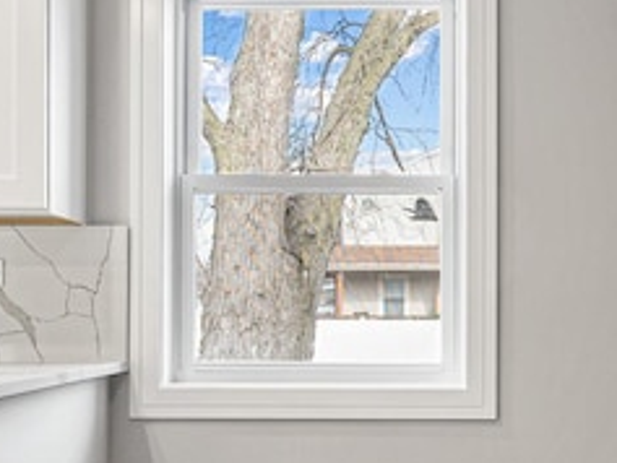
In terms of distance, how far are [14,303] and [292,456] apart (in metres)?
0.93

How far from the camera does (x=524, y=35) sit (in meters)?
3.07

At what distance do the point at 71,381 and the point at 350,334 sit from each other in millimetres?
978

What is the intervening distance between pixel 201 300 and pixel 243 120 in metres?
0.59

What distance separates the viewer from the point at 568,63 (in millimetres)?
3052

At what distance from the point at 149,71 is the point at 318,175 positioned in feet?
1.95

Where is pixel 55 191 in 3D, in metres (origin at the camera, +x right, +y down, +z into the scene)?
(-0.68, -0.10, 2.85)

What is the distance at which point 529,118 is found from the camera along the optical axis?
305 cm

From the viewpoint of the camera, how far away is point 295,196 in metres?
3.28

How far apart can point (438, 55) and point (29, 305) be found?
1.47 metres

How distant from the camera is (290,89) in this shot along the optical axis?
3.33 meters

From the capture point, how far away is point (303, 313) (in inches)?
128

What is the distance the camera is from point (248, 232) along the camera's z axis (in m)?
3.27

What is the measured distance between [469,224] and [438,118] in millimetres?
409

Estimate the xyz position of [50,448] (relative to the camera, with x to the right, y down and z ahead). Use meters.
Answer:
(-0.62, 0.53, 2.50)

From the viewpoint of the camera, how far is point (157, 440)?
3.06 meters

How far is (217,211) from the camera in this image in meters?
3.29

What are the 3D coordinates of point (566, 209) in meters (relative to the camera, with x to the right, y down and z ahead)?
(0.78, -0.07, 3.02)
